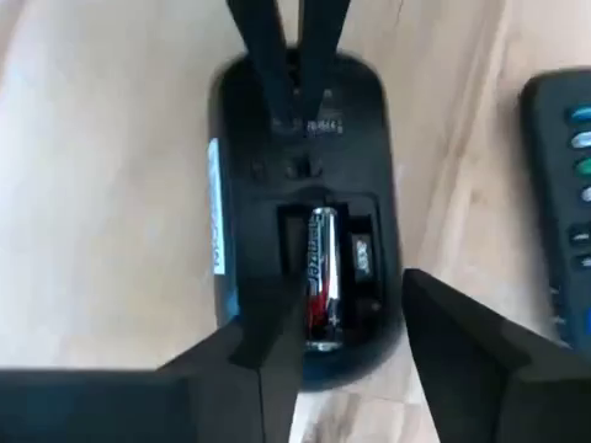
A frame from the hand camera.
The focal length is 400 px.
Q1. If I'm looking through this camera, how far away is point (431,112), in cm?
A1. About 16.1cm.

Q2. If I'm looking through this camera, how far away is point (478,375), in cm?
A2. About 6.5cm.

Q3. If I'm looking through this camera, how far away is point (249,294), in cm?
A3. About 11.9cm.

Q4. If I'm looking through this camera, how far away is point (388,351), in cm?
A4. About 12.4cm.

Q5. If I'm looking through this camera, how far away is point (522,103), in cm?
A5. About 15.6cm.

